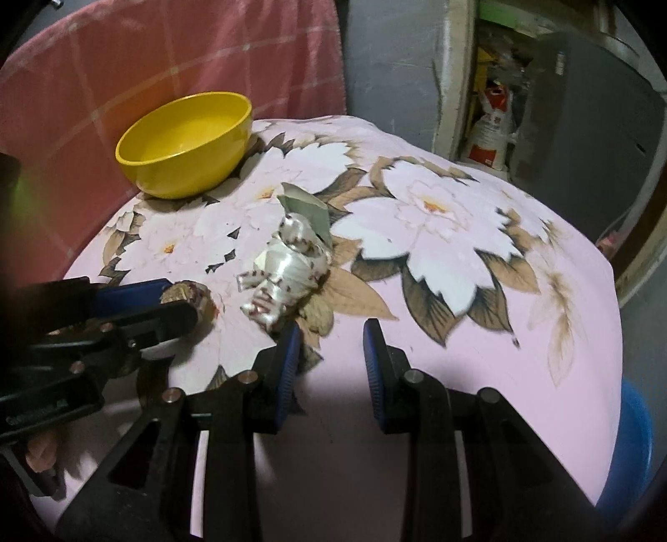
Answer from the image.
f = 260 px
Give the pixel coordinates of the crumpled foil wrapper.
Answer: (x=287, y=272)
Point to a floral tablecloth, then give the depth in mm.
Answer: (x=478, y=292), 115 millimetres
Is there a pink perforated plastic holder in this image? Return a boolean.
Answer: False
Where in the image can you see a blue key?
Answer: I can't find the blue key in this picture.
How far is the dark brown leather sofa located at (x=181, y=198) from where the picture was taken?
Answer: I can't find the dark brown leather sofa in this picture.
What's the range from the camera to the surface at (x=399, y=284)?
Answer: About 132 millimetres.
